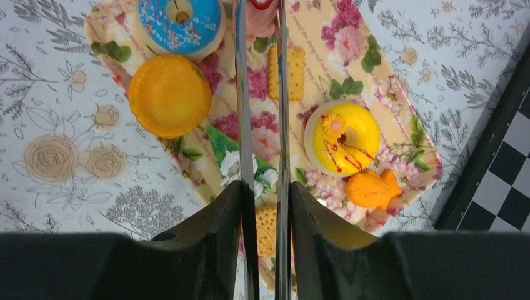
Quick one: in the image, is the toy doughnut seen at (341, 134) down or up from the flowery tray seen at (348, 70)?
down
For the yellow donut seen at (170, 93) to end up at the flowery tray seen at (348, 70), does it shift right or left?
right
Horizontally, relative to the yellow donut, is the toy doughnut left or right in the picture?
right
